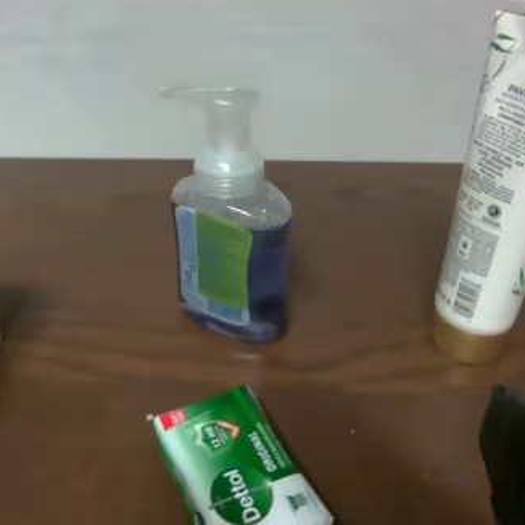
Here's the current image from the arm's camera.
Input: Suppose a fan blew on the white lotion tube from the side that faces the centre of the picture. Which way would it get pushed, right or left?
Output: right
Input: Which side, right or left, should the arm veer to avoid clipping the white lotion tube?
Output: left
